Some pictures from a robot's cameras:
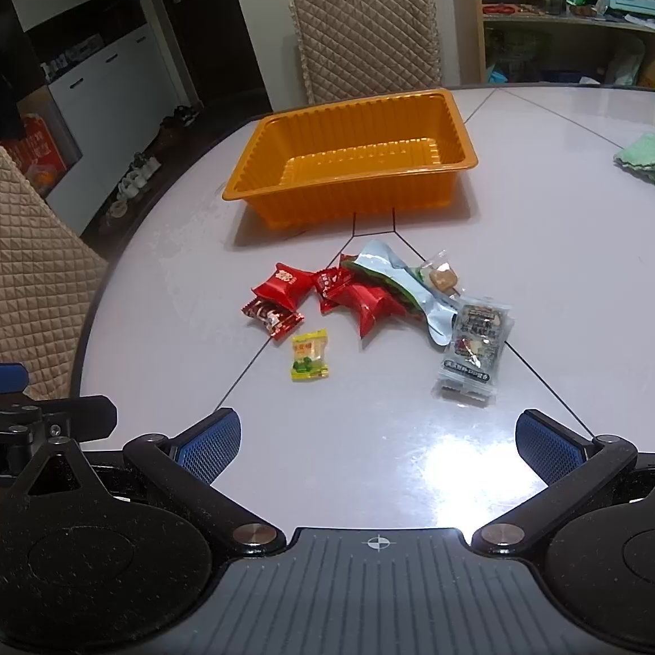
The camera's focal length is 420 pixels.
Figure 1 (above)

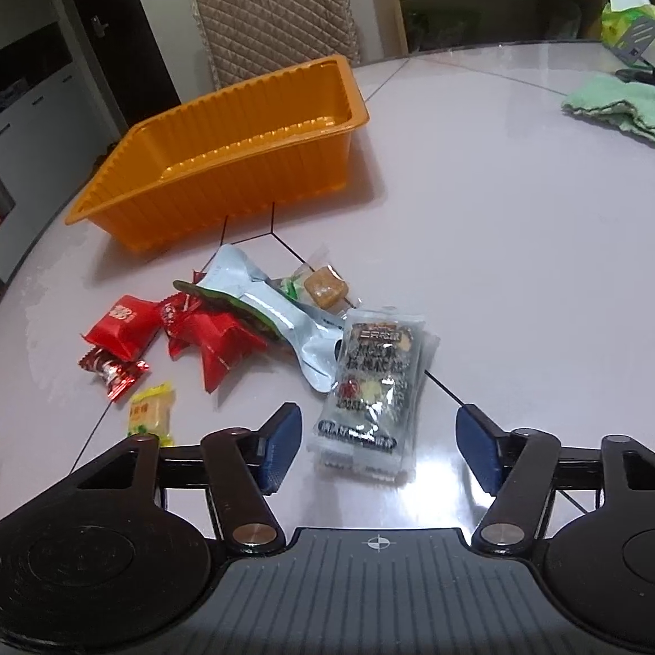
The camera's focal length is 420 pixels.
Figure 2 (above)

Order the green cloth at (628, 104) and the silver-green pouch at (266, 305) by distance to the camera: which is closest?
the silver-green pouch
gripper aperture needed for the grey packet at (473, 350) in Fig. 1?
42 mm
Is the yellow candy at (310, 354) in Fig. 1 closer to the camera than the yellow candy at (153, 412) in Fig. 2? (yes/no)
no
